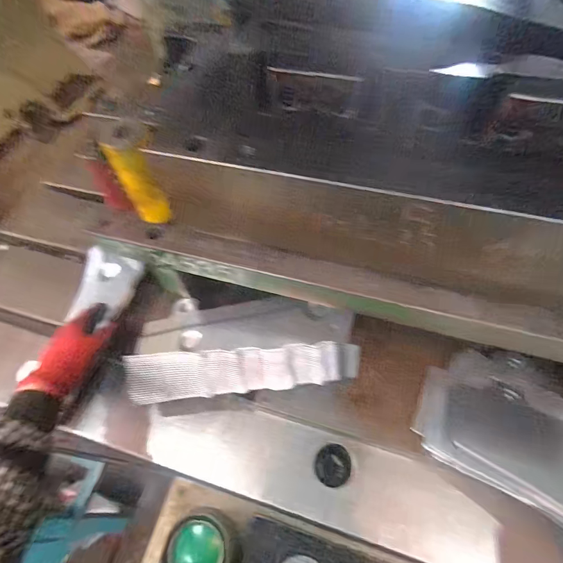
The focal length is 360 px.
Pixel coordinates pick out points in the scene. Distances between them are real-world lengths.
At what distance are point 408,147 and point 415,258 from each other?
10.9cm

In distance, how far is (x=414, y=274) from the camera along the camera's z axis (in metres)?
0.38

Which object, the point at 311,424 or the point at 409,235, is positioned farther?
the point at 311,424

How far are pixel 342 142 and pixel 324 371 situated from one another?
25.1 centimetres

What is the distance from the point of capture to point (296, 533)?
1.629 ft

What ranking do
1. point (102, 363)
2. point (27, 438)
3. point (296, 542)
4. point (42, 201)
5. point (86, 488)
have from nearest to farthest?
point (27, 438), point (296, 542), point (102, 363), point (42, 201), point (86, 488)

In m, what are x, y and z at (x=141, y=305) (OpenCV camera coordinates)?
(-0.226, 0.039, 0.583)

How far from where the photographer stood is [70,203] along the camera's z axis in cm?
83.9

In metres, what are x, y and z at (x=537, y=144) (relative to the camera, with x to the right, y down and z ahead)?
(0.193, -0.103, 0.273)

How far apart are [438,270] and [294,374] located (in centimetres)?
20.0

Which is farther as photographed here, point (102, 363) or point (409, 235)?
point (102, 363)

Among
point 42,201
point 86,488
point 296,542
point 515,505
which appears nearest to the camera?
point 515,505

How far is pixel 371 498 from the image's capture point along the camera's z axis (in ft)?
1.52

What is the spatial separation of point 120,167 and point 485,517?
1.909ft

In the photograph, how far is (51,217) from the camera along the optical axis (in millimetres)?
819

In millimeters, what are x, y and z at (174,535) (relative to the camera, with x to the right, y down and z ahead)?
(-142, 336, 478)

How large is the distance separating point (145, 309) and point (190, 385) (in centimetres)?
18.3

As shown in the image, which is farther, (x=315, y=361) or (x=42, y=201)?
(x=42, y=201)

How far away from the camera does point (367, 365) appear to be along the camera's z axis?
0.52 metres

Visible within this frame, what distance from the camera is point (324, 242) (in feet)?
1.31

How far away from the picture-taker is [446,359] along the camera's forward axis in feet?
1.61

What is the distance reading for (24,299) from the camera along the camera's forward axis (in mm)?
814

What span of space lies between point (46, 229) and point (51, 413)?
21.89 inches
